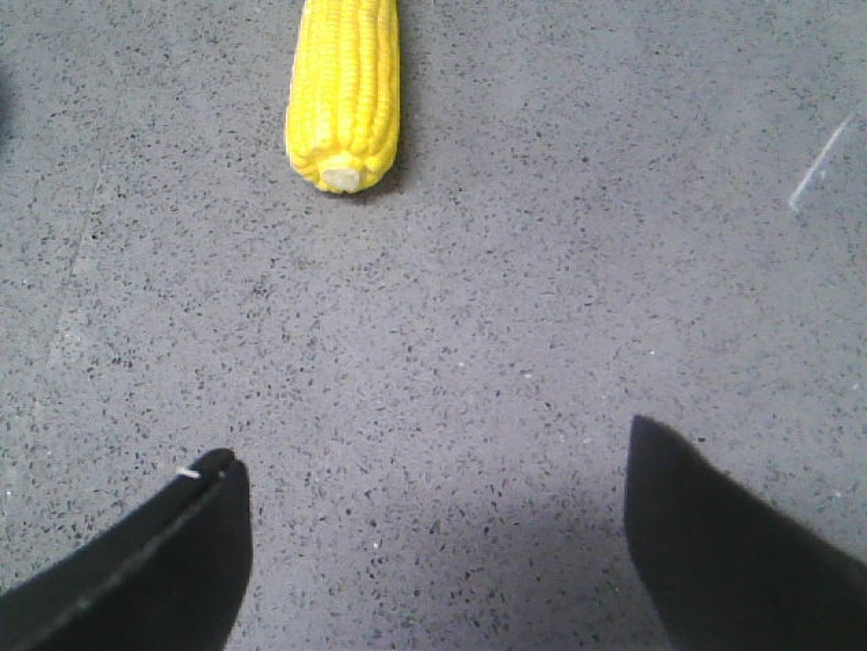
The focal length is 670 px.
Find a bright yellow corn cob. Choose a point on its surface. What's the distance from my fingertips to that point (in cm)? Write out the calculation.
Where the fingertips would meet: pixel (446, 493), depth ~ 11.7 cm
Bright yellow corn cob: pixel (344, 95), depth ~ 29.3 cm
Forward = object depth - fingertip depth = 29.3 - 11.7 = 17.6 cm
Right of the fingertips ~ -4.0 cm
Down from the fingertips ~ -12.6 cm
Distance = sqrt(forward**2 + right**2 + down**2) = sqrt(17.6**2 + (-4.0)**2 + (-12.6)**2) = 22.0 cm
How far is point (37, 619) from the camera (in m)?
0.068
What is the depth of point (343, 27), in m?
0.313
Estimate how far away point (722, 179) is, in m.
0.327
